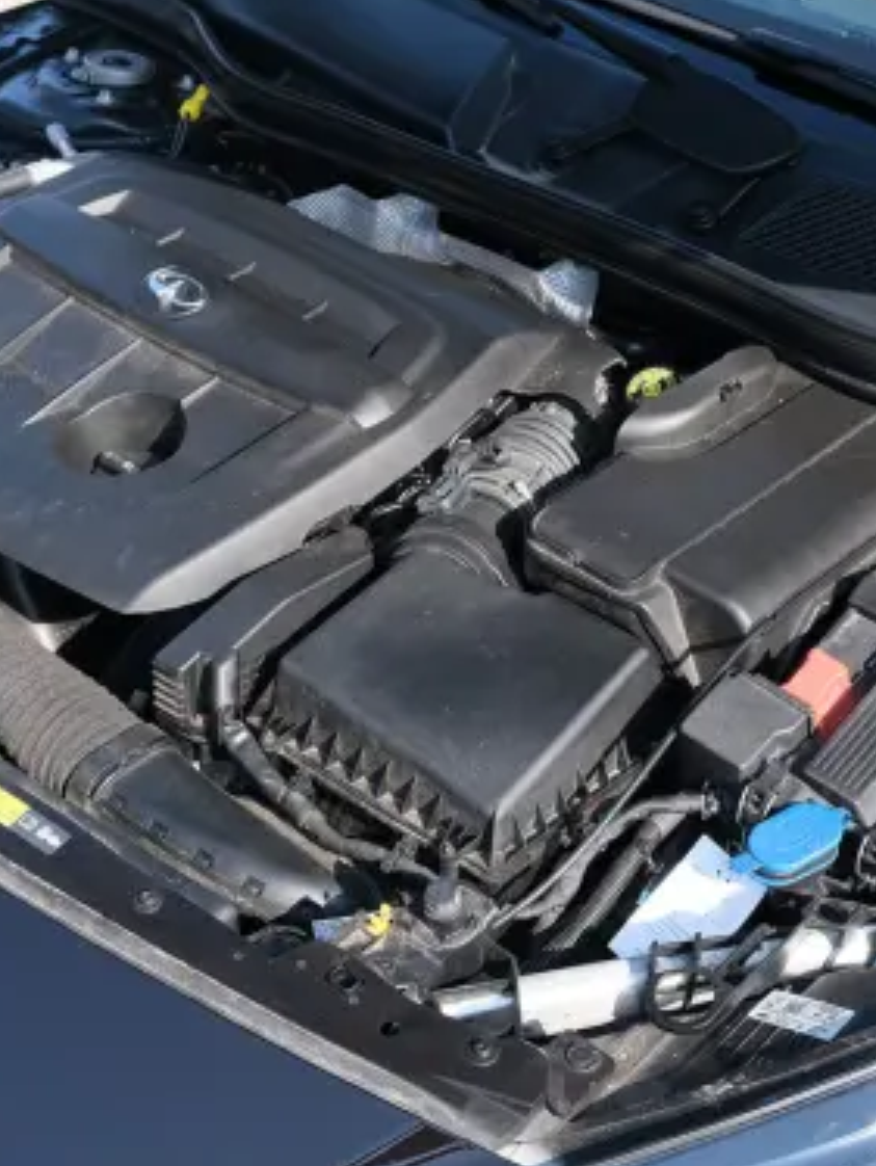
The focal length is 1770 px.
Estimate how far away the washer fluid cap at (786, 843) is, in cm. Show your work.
Opposite edges: (733, 859), (836, 858)
Actual size ≈ 6.5 cm
Apparent size = √((836 − 733)² + (859 − 858)²) = 103 px
Depth = focal length × actual size / apparent size = 1770 × 6.5 / 103 = 111.7 cm
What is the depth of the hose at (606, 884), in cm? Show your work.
Opposite edges: (673, 812), (555, 953)
Actual size ≈ 12.5 cm
Apparent size = √((673 − 555)² + (953 − 812)²) = 184 px
Depth = focal length × actual size / apparent size = 1770 × 12.5 / 184 = 120.2 cm
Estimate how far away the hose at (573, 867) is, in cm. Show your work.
Opposite edges: (513, 919), (692, 793)
Actual size ≈ 14.6 cm
Apparent size = √((692 − 513)² + (919 − 793)²) = 219 px
Depth = focal length × actual size / apparent size = 1770 × 14.6 / 219 = 118.0 cm
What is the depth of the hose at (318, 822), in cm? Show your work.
Opposite edges: (220, 720), (425, 881)
Actual size ≈ 17.6 cm
Apparent size = √((425 − 220)² + (881 − 720)²) = 261 px
Depth = focal length × actual size / apparent size = 1770 × 17.6 / 261 = 119.4 cm
